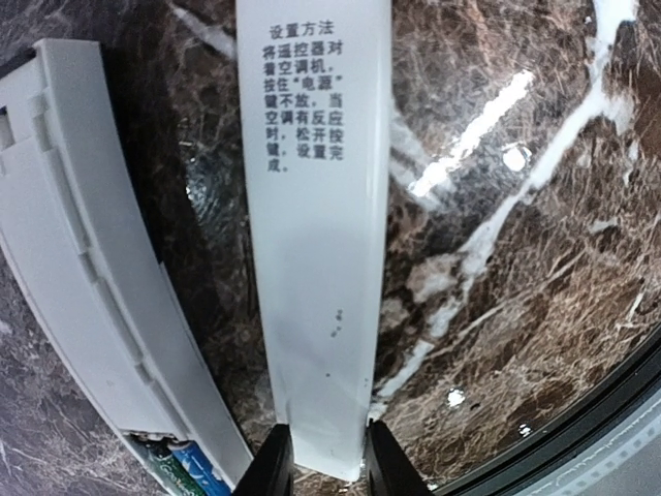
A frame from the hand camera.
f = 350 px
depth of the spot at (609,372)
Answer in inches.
Maybe 4.0in.
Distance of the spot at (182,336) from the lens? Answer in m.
The camera is 0.081m from the spot at (182,336).
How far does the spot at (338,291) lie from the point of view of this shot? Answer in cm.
7.5cm.
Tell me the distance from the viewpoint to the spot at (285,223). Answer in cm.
The spot at (285,223) sits about 7.0cm away.
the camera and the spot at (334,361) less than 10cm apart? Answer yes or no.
yes
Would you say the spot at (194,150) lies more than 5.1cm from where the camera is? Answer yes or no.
yes
